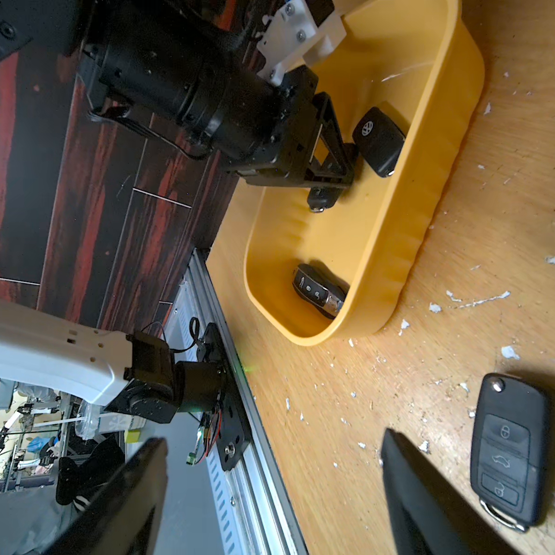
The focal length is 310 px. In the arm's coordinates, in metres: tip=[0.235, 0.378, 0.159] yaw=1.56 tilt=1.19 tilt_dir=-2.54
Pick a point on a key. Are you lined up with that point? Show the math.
Key: at (512, 419)
Going straight down, the gripper lands at: (480, 437)
Gap right in the picture ≈ 0.018 m
Gap up in the picture ≈ 0.008 m
Picture right, in the arm's axes = (cos(yaw), sin(yaw)) = (cos(1.56), sin(1.56)) = (0.011, 1.000)
Picture up, in the arm's axes = (-sin(yaw), cos(yaw)) = (-1.000, 0.011)
Move = gap right · picture right + gap up · picture up = 0.018 · (0.011, 1.000) + 0.008 · (-1.000, 0.011) = (-0.008, 0.018) m
Target = tip + move = (0.235, 0.378) + (-0.008, 0.018) = (0.227, 0.396) m
Length of the move = √((-0.008)² + 0.018²) = 0.01970 m
Lined up (within 0.02 m)? 0.01970 < 0.02, so yes
